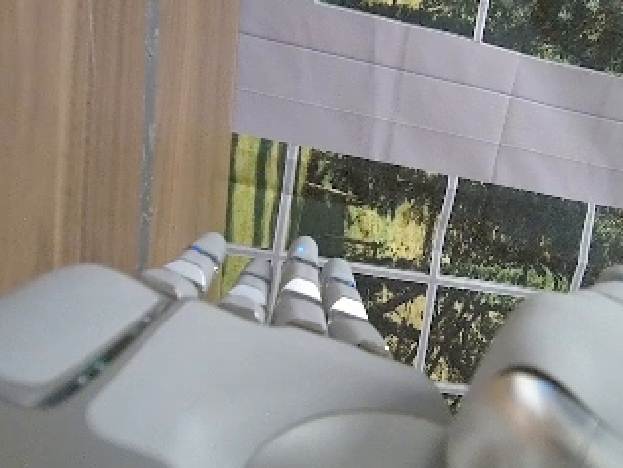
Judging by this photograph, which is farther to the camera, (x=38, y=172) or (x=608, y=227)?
(x=608, y=227)

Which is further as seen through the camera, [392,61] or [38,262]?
[392,61]

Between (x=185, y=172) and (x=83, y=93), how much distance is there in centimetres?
15.7

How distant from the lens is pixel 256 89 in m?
0.514

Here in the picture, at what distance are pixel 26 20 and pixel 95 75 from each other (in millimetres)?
48

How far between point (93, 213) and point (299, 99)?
1.114 feet

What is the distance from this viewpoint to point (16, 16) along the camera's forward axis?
0.152 m

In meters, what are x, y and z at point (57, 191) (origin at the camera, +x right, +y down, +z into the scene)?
(-0.096, -0.016, 0.186)

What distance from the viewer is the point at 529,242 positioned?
54.2 cm

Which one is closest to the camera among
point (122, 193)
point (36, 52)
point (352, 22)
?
point (36, 52)

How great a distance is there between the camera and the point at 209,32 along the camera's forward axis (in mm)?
382

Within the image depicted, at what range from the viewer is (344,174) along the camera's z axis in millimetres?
528

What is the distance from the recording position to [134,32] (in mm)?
239

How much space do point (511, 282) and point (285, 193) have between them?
313 mm

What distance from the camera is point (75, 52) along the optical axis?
0.187 m

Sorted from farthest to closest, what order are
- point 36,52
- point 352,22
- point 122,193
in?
point 352,22 > point 122,193 > point 36,52

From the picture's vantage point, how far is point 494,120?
51.6cm

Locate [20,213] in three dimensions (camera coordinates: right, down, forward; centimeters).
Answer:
(-9.7, -0.7, 16.5)

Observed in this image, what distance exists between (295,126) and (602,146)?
0.394 m

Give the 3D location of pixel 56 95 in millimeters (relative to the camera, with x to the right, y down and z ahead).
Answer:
(-93, -48, 178)

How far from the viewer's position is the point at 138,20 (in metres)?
0.241

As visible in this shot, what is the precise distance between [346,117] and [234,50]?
14.0cm

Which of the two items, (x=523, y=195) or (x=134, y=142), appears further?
(x=523, y=195)
